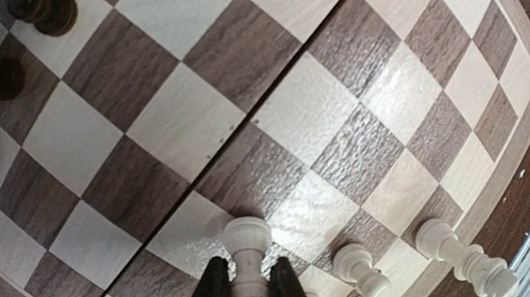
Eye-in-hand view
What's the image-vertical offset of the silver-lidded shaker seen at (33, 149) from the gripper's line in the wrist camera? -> not found
How much should the hand move in the plane at right angles to the fingers to point right at the board seen at (246, 54)? -> 0 centimetres to the left, 6 centimetres up
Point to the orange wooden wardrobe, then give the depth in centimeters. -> not found
